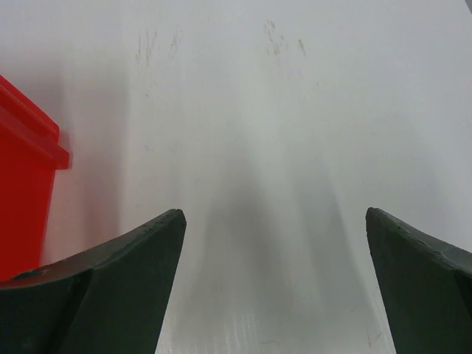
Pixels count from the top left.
Q1. How distant is the red bin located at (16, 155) from the gripper fingertips? Give it in centimeters. Just the number.
A1. 12.5

